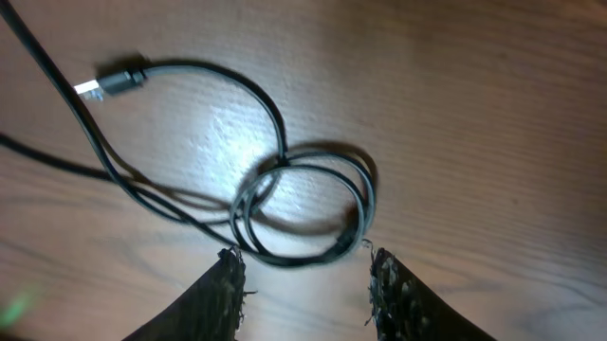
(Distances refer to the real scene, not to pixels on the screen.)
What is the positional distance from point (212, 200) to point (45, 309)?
208mm

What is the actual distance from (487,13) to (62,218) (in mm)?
298

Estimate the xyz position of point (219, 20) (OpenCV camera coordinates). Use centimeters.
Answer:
(-4.2, -7.7, 15.7)

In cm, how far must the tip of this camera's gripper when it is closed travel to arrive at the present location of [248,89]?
11.4

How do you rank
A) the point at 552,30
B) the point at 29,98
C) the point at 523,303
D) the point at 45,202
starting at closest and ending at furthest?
the point at 552,30
the point at 29,98
the point at 45,202
the point at 523,303

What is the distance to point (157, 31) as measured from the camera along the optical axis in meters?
0.161

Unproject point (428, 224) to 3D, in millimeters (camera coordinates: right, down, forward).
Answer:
(88, 38, 213)

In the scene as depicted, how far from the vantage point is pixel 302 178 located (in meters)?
0.199

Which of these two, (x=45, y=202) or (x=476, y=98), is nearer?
(x=476, y=98)

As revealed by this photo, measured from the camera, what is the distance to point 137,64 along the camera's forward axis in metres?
0.169

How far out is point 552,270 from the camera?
0.748 feet

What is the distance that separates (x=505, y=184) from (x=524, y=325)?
150mm

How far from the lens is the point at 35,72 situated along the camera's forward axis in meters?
0.173

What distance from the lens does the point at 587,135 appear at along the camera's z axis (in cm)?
17.8

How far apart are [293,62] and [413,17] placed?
0.212ft

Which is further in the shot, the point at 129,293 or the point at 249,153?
the point at 129,293

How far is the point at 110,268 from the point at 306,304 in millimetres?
162

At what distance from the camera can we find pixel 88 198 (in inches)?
8.39

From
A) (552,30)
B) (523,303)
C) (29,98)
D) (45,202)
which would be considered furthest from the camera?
(523,303)

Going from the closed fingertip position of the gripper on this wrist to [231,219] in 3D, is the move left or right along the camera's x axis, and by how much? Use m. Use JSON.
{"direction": "left", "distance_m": 0.047}

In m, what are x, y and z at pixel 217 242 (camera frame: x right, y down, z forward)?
(-0.061, 0.055, 0.228)

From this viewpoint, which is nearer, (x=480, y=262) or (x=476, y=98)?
(x=476, y=98)

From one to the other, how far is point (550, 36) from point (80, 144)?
0.901 feet

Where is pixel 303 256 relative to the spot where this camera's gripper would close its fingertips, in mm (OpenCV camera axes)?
(3, 31, 136)

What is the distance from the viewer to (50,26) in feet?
0.531

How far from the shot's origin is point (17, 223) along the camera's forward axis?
0.226 m

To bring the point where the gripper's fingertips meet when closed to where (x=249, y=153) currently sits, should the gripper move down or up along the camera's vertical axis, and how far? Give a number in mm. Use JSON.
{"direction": "up", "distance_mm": 44}
